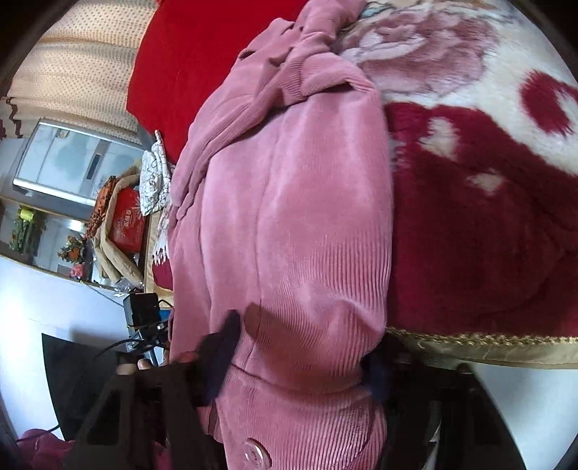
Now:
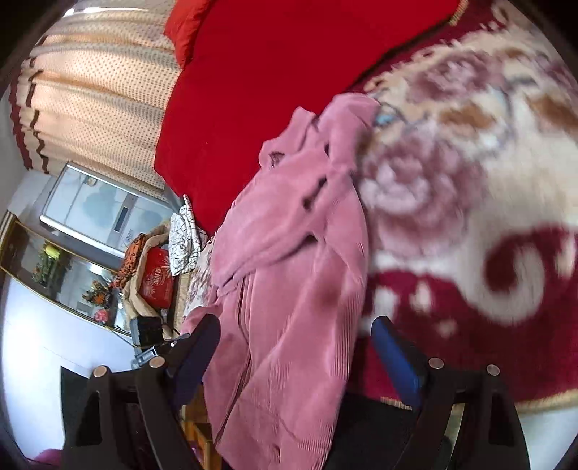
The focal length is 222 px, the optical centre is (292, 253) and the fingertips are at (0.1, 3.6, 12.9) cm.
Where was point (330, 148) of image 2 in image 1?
[304, 27]
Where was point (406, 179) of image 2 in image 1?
[397, 37]
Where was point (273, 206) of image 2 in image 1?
[234, 88]
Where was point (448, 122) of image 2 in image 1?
[445, 1]
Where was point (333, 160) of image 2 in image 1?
[307, 30]
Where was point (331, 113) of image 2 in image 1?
[308, 5]
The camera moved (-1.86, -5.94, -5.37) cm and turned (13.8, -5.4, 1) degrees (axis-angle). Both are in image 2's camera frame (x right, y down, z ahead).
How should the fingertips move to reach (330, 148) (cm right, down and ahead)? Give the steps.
Match in image 1: (304, 27)
Lens distortion: too large to triangulate
Depth by eye ≈ 21.1 cm
Right of the camera ≈ 3.9 cm
Down from the camera ≈ -11.0 cm
From the fingertips = (right, down, depth) − fingertips = (3.9, -11.0, 21.1) − (0.1, 3.6, 12.9) = (3.8, -14.6, 8.2) cm
If I closed now, would that point be between the fingertips? no
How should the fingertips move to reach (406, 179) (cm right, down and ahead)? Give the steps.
Match in image 1: (397, 37)
Lens distortion: too large to triangulate
Depth by eye ≈ 15.6 cm
Right of the camera ≈ 9.3 cm
Down from the camera ≈ -6.1 cm
From the fingertips = (right, down, depth) − fingertips = (9.3, -6.1, 15.6) − (0.1, 3.6, 12.9) = (9.2, -9.7, 2.7) cm
If I closed now, would that point be between the fingertips? no
